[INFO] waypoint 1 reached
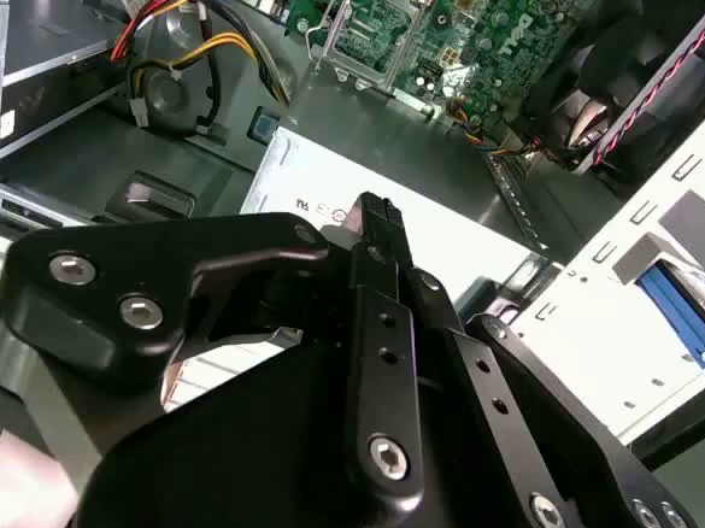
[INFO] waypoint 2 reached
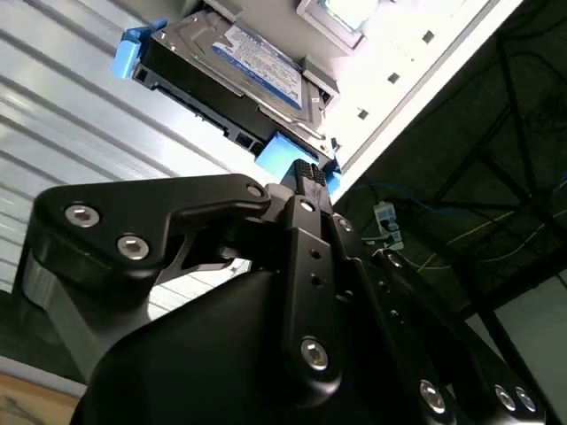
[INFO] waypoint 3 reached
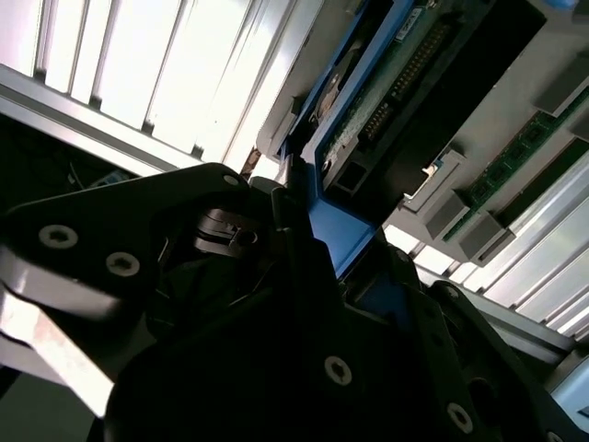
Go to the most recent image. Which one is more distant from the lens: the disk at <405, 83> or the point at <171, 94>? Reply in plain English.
The farther one is the point at <171, 94>.
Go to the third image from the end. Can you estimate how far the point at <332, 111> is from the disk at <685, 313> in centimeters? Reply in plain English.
Best guess: 27.4 cm.
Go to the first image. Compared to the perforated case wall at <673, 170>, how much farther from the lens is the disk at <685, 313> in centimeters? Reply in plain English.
The gap is 14.2 cm.
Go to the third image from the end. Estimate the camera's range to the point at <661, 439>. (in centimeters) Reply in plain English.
174.6 cm from the camera.
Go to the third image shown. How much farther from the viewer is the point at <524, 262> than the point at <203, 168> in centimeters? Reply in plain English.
Depth difference is 20.5 cm.
